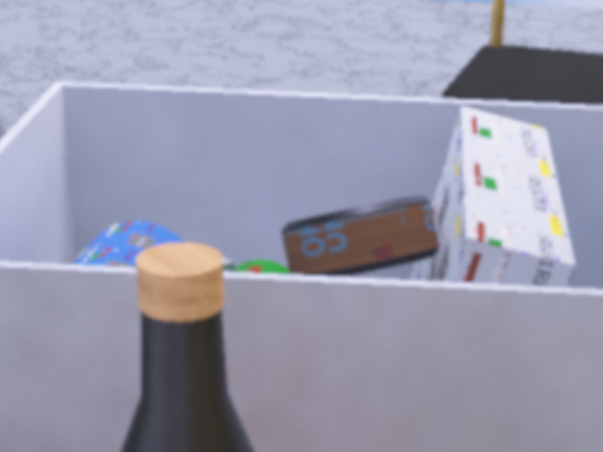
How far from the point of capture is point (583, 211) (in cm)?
90.2

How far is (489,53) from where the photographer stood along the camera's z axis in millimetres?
2755

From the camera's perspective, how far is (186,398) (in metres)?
0.484

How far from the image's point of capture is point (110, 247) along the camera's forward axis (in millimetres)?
781

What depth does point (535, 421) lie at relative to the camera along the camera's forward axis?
632 mm

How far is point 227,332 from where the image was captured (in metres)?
0.630

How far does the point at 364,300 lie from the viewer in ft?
2.028

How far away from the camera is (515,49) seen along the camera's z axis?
2793 millimetres

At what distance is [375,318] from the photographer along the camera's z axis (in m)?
0.621
